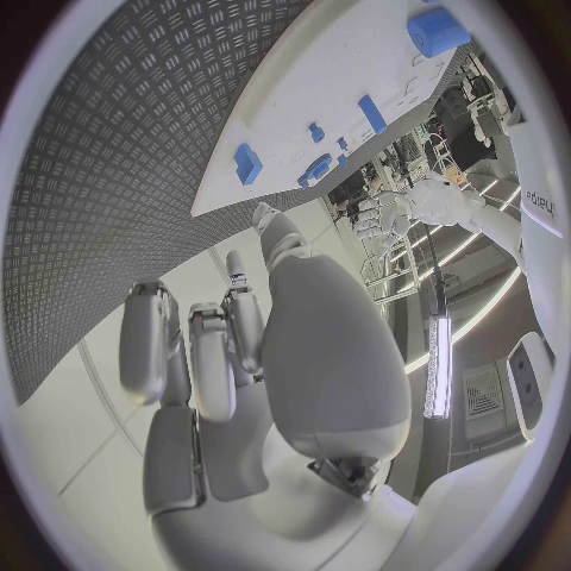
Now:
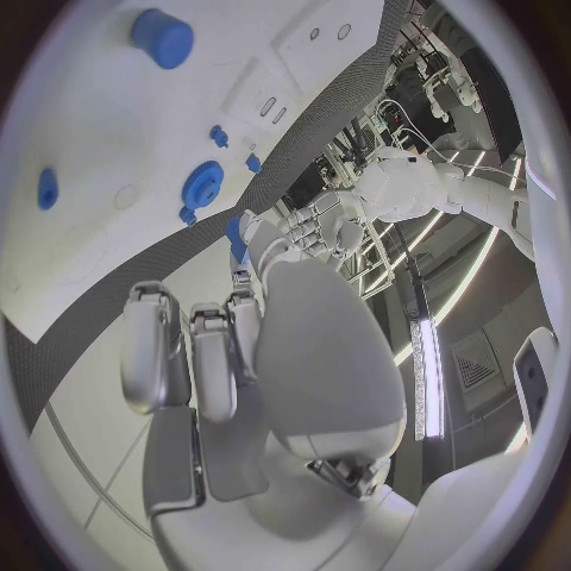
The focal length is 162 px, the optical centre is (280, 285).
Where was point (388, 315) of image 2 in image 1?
[408, 326]
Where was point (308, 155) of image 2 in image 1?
[364, 159]
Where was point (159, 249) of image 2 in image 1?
[267, 200]
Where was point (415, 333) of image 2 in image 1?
[433, 329]
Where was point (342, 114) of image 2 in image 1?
[396, 134]
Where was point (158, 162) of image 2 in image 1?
[312, 146]
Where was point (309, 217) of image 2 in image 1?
[374, 206]
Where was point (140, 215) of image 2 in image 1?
[284, 172]
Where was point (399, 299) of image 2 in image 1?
[421, 312]
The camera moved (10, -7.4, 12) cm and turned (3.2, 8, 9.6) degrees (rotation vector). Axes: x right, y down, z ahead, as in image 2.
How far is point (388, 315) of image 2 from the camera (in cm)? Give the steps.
In image 1: (408, 326)
Lens distortion: too large to triangulate
Depth ≈ 264.1 cm
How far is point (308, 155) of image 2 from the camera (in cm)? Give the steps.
In image 1: (364, 159)
Lens distortion: too large to triangulate
Depth ≈ 47.4 cm
